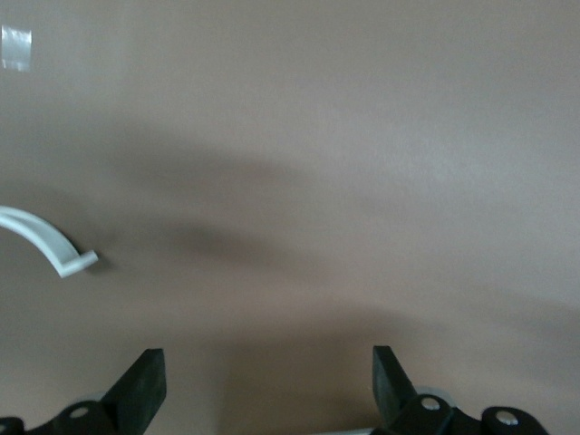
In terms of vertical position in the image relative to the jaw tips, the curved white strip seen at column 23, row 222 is further up.
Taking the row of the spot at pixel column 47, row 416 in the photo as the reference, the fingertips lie above it.
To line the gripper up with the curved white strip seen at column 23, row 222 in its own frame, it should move 24.2 centimeters left and 4.7 centimeters up.
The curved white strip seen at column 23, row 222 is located 29.7 centimeters from the end effector's fingertips.
